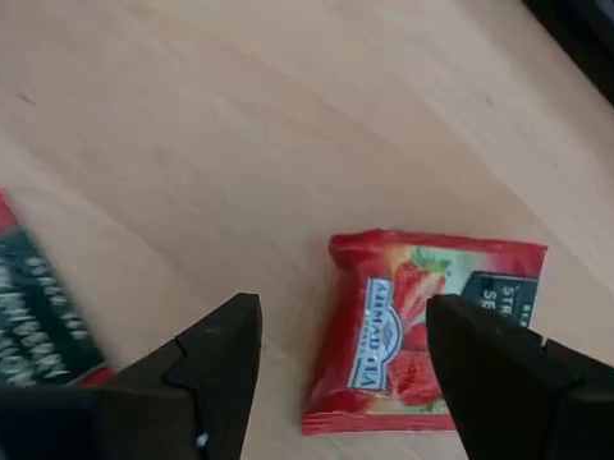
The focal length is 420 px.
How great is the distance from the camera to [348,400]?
5.46 inches

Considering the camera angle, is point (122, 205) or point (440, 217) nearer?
point (122, 205)

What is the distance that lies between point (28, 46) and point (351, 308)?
0.438ft

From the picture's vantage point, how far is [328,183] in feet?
0.492

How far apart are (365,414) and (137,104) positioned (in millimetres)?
129

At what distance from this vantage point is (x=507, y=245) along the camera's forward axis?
0.162 m

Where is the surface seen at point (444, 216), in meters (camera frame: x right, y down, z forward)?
(0.055, -0.005, 0.163)

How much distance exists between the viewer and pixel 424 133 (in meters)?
0.164

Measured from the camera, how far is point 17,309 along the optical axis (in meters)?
0.114

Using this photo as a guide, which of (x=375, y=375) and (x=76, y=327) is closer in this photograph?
(x=76, y=327)

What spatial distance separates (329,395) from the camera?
0.138 m

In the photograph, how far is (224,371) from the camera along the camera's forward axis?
0.230ft

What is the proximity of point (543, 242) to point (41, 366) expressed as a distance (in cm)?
19.2

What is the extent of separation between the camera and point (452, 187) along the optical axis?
0.166 meters

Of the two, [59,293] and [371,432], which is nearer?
[59,293]

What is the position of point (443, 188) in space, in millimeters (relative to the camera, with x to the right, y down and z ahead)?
(55, -17, 164)

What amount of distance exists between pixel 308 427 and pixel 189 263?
68 millimetres

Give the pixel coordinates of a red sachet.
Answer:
[424, 329]
